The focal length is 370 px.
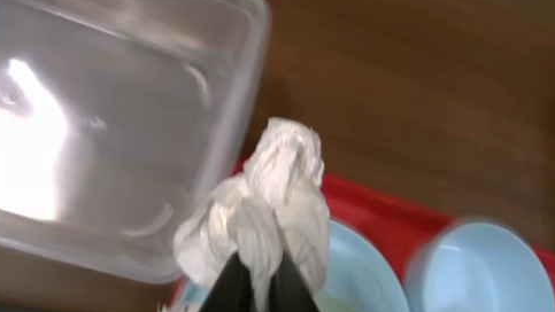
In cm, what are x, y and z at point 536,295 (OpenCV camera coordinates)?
(20.9, 11.3, 31.2)

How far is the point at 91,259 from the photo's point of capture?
264 millimetres

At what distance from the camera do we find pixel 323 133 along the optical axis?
0.339 meters

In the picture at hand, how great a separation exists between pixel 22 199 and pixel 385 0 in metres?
0.384

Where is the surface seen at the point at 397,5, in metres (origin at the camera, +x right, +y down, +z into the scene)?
(0.129, -0.164, 0.399)

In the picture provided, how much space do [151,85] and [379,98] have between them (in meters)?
0.213

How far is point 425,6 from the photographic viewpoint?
1.345ft

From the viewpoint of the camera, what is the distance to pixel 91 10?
297 millimetres

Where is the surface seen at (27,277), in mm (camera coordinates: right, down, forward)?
(-172, 83, 252)

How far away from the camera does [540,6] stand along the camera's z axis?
0.452m

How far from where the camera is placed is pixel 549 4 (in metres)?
0.454

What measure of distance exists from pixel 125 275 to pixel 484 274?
30.4cm

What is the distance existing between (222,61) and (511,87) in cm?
32.1

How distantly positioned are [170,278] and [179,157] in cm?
9.1

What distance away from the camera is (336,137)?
34.2cm

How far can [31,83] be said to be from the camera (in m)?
0.280

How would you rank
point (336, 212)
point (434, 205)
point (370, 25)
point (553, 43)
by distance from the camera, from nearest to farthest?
1. point (336, 212)
2. point (434, 205)
3. point (370, 25)
4. point (553, 43)

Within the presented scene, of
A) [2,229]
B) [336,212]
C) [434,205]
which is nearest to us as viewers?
[2,229]

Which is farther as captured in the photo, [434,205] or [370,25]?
[370,25]

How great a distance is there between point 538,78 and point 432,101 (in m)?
0.151

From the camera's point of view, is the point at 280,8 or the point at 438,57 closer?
the point at 280,8

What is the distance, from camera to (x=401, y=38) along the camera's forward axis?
390 millimetres

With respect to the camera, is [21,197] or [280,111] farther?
[280,111]
